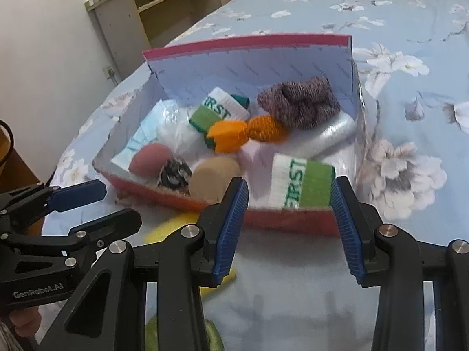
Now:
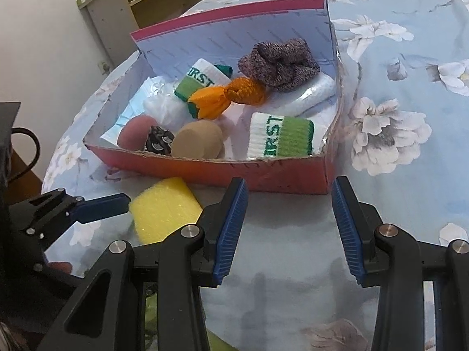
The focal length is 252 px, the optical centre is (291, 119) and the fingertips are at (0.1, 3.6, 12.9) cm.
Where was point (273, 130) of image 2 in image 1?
[296, 175]
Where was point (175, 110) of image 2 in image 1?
[190, 139]
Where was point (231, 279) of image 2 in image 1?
[249, 314]
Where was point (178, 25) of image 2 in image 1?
[193, 49]
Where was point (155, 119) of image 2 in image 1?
[169, 147]
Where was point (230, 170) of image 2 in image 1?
[251, 214]
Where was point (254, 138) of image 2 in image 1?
[276, 181]
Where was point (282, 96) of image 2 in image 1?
[302, 134]
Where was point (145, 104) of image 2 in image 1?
[158, 131]
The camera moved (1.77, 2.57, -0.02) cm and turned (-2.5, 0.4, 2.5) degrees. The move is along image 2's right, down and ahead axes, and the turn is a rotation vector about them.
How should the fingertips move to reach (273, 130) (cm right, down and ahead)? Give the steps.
Match in image 1: (296, 175)
Lens distortion: small
Without the rotation = (296, 175) rotated by (2.5, -0.4, -2.5) degrees = (296, 163)
Parallax in y = 163 - 130 = 33 px
Pixels from centre = 163 - 119 = 44 px
Depth = (focal length * move down - pixels from centre * move ahead) / parallax = (252 * 2.57 - 44 * (-0.02)) / 33 = (647.64 - (-0.88)) / 33 = 648.52 / 33 = 19.7 cm
Right of the camera = (x - centre x) * depth / focal length = (273 - 291) * 19.7 / 252 = -1.4 cm
Down from the camera = (y - centre y) * depth / focal length = (130 - 119) * 19.7 / 252 = 0.9 cm
From the fingertips = (right, down, depth) - fingertips = (-1.4, 0.9, 19.7) - (0.1, 3.6, 12.9) = (-1.5, -2.7, 6.8) cm
Between the fingers? no
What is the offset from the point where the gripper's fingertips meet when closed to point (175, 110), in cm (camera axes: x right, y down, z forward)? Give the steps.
Match in image 1: (190, 139)
Lens distortion: too large to triangulate
Depth ≈ 25.4 cm
Right of the camera ≈ -12.7 cm
Down from the camera ≈ -1.0 cm
From the fingertips = (right, down, depth) - fingertips = (-12.7, -1.0, 25.4) - (0.1, 3.6, 12.9) = (-12.8, -4.6, 12.5) cm
Between the fingers? no
